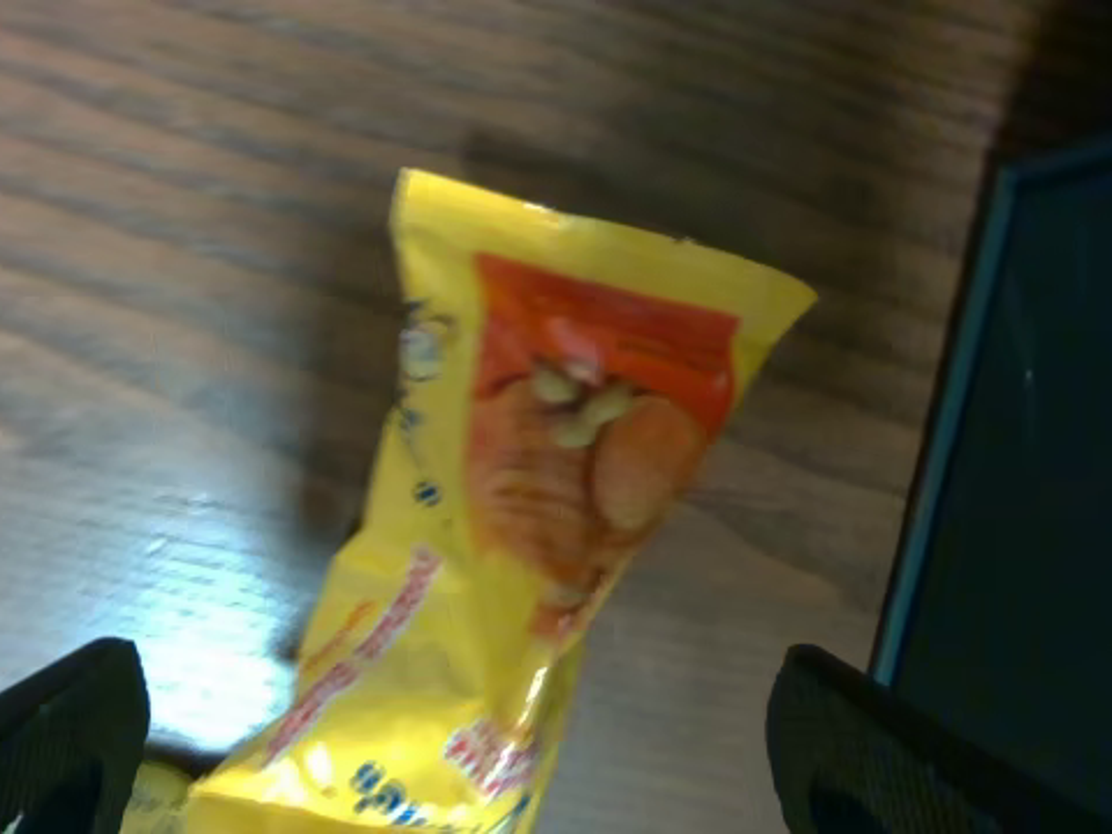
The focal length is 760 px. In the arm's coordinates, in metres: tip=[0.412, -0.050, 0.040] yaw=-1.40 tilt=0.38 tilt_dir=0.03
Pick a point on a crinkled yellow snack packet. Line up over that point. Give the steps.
Crinkled yellow snack packet: pixel (594, 327)
Going straight down, the gripper lands at: (439, 626)
Gap right in the picture ≈ 0.021 m
Gap up in the picture ≈ 0.045 m
Picture right, in the arm's axes = (cos(yaw), sin(yaw)) = (cos(-1.40), sin(-1.40)) = (0.170, -0.985)
Picture up, in the arm's axes = (-sin(yaw), cos(yaw)) = (0.985, 0.170)
Move = gap right * picture right + gap up * picture up = 0.021 * (0.170, -0.985) + 0.045 * (0.985, 0.170) = (0.048, -0.013) m
New position = tip + move = (0.412, -0.050) + (0.048, -0.013) = (0.460, -0.063) m
Distance to move = sqrt(0.048^2 + (-0.013)^2) = 0.050 m
Already lined up (within 0.02 m)? 0.050 >= 0.02, so no
